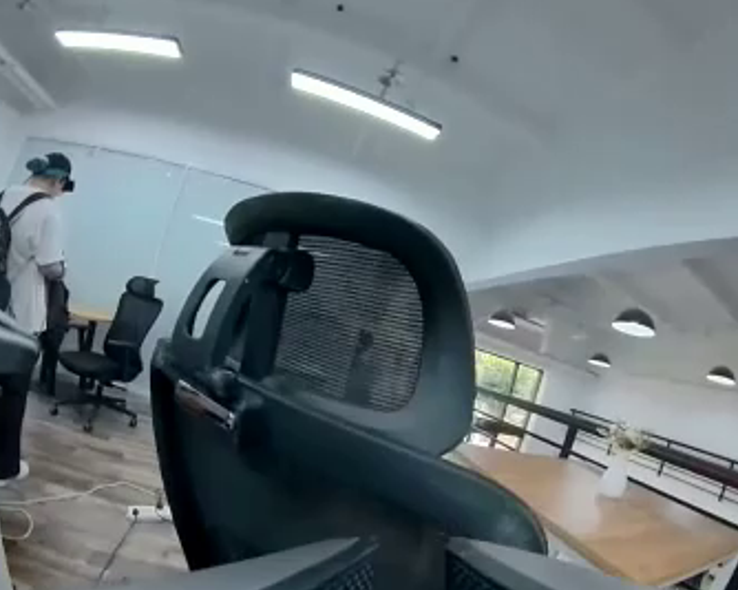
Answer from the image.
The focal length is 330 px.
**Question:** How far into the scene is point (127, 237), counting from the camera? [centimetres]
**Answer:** about 320.8 cm

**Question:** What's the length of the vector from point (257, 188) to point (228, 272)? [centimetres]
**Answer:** about 366.7 cm

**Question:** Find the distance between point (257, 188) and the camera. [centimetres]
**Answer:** about 357.4 cm

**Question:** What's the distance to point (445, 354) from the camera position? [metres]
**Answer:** about 0.256 m

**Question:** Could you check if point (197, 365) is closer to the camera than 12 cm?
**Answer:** no

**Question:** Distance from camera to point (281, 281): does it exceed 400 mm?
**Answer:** no

